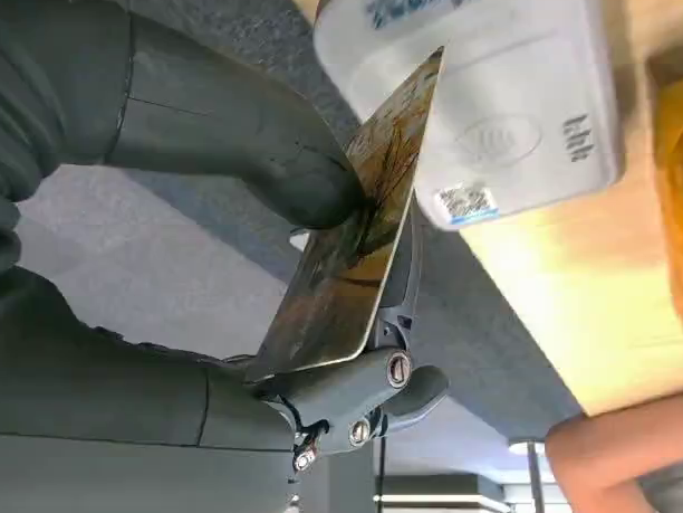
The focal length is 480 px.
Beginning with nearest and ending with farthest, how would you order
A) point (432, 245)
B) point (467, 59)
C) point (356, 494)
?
point (467, 59) < point (356, 494) < point (432, 245)

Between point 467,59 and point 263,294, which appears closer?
point 467,59

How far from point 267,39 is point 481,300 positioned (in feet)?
4.291

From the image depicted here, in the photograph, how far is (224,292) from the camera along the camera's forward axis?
2.034 meters

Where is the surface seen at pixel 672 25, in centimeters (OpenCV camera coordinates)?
(11.8, -8.2, 16.9)

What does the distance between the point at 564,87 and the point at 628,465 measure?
534 mm

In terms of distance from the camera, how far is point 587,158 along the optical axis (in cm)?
18.8

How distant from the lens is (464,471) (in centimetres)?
530.3

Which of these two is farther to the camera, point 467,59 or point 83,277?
point 83,277

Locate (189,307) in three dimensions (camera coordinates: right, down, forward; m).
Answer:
(-0.689, 0.233, 2.192)

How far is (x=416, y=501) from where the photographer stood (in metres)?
5.471

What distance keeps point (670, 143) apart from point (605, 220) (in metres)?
0.102

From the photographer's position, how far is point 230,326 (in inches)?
92.70

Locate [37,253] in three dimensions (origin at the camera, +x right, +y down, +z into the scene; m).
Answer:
(-1.180, -0.013, 1.880)

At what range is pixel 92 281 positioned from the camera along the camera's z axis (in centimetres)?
205.3

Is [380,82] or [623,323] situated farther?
[623,323]

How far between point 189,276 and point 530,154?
1.887 meters

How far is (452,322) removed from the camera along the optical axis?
2.114 meters

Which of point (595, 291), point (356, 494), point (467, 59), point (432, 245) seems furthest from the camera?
point (432, 245)

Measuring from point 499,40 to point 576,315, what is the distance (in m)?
0.260

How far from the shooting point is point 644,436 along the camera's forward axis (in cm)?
51.1

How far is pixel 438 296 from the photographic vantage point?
1.925 metres

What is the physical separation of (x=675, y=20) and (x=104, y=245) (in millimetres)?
1908
